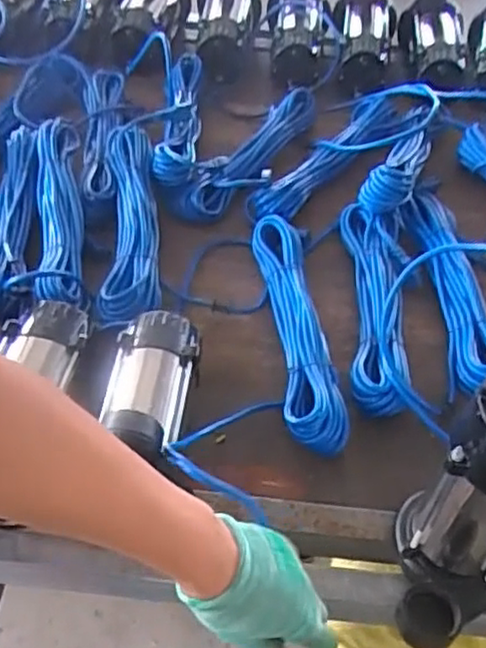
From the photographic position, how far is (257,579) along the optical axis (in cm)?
47.5

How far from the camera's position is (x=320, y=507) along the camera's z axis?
2.251ft

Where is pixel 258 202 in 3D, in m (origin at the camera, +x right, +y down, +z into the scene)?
(0.022, -0.163, 0.953)

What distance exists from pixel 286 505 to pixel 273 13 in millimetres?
895

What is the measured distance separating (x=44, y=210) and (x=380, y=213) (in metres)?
0.442

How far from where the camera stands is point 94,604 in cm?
133.8

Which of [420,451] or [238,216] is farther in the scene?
[238,216]

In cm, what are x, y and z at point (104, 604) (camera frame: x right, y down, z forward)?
(-28.7, 58.2, 134.0)

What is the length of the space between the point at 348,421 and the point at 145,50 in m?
0.711

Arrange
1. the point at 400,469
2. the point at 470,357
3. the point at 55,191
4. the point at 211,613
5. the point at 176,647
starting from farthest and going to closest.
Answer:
the point at 176,647 > the point at 55,191 > the point at 470,357 > the point at 400,469 > the point at 211,613

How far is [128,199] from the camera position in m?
0.938

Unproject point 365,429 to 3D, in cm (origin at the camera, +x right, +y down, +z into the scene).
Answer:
(13.4, 11.7, 72.5)

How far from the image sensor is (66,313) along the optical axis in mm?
754

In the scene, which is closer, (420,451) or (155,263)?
(420,451)

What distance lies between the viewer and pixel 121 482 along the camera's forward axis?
1.392ft

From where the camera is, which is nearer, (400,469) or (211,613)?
(211,613)

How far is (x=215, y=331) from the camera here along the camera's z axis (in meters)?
0.854

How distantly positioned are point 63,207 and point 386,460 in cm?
52.6

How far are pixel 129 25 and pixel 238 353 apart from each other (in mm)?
683

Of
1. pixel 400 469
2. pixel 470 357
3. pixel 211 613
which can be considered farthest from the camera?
pixel 470 357

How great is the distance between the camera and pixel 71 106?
1.121 m

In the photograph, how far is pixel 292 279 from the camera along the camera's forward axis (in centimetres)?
85.0

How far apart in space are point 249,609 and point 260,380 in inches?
13.99
